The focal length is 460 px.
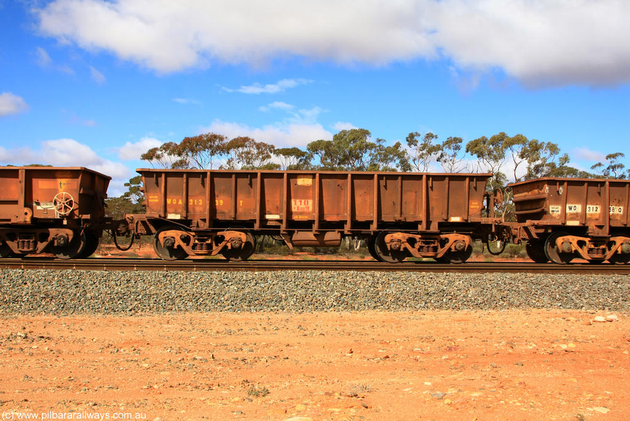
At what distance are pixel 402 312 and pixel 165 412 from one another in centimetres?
553

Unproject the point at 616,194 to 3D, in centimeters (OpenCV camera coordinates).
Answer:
(960, -51, 1454)

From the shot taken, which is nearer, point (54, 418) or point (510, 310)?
point (54, 418)

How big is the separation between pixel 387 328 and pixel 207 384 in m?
3.51

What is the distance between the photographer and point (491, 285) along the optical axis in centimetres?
1030

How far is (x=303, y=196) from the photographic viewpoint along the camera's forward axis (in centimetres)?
1388

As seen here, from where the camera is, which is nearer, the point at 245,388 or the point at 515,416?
the point at 515,416

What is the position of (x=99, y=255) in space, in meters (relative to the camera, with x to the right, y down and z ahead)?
(-10.30, 2.15, 21.89)

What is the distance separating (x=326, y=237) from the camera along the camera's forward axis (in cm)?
1373

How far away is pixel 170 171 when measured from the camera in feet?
45.4

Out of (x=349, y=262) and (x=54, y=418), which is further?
(x=349, y=262)

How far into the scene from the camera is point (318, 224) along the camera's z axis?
13.9 m

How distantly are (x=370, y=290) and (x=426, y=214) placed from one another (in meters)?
4.80

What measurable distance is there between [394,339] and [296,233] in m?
7.20

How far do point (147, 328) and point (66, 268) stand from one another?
5.75 metres

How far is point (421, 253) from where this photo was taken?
13.7 m

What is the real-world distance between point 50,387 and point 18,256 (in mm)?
11485

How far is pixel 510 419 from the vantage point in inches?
156

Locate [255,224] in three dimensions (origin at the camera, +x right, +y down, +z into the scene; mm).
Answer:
(-1812, 428, 13805)

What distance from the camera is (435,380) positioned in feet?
16.9

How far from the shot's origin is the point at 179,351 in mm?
6184

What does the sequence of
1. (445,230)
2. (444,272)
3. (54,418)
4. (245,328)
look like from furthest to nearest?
(445,230) → (444,272) → (245,328) → (54,418)

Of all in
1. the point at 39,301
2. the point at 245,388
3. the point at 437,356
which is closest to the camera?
the point at 245,388
